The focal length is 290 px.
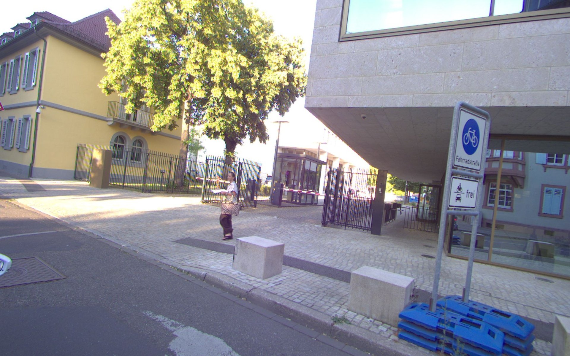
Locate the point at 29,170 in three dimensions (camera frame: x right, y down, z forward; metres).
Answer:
(-14.44, -0.86, 16.44)

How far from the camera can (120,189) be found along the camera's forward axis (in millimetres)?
15986

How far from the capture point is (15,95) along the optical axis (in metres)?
18.7

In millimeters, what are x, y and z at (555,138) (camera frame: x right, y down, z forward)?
(5818, -985, 6335)

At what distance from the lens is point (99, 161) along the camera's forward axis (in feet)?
49.7

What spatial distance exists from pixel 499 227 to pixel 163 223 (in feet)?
29.9

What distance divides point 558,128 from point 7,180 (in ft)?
68.4

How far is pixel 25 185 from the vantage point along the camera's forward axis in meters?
13.1

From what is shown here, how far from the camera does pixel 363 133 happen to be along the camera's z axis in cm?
840

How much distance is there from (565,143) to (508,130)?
1691 millimetres

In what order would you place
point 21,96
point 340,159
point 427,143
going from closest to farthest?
point 427,143, point 21,96, point 340,159

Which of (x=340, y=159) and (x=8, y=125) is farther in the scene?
(x=340, y=159)

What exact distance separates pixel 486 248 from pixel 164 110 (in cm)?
1776

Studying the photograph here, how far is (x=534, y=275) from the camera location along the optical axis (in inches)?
249

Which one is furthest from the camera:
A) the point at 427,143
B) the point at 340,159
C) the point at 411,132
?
the point at 340,159

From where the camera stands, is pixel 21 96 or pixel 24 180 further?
pixel 21 96

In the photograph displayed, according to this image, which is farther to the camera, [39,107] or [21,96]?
[21,96]

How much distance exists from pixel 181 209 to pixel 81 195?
456cm

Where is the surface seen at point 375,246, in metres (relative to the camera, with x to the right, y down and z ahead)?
(2.37, 1.55, 7.73)

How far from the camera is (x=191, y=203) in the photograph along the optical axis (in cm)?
1300

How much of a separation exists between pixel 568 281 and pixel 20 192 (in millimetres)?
16960

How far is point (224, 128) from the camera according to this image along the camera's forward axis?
20.7 meters

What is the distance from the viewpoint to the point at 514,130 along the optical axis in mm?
6290
